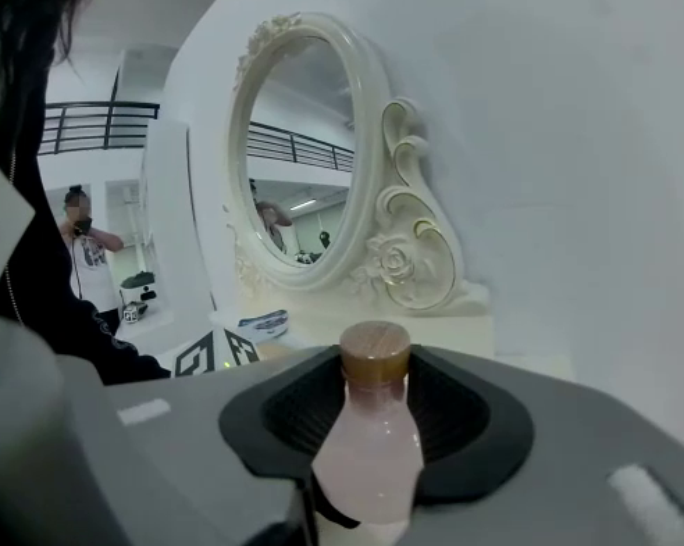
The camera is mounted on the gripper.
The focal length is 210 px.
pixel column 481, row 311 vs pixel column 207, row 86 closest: pixel column 481, row 311
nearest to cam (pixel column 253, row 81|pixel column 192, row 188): pixel column 253, row 81
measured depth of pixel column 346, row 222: 13in
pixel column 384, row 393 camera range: 4in
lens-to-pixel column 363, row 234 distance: 13in
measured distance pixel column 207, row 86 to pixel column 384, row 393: 53in
